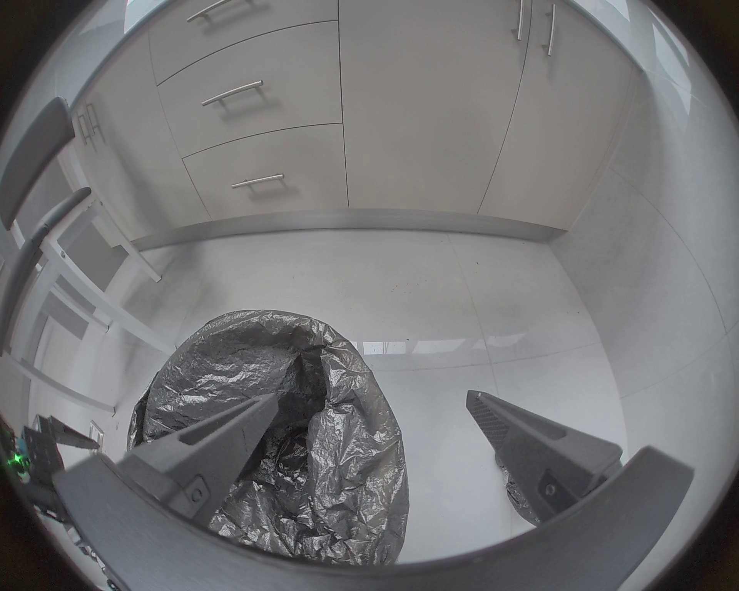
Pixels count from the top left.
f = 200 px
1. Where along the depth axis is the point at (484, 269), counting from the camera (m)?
The camera is 0.556 m from the point at (484, 269).
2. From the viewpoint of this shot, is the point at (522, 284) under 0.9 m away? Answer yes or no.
yes
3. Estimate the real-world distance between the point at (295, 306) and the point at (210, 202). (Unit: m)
Close to 0.430 m.
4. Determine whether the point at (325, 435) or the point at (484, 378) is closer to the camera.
The point at (325, 435) is the nearer one.
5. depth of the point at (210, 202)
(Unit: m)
0.470 m or so.
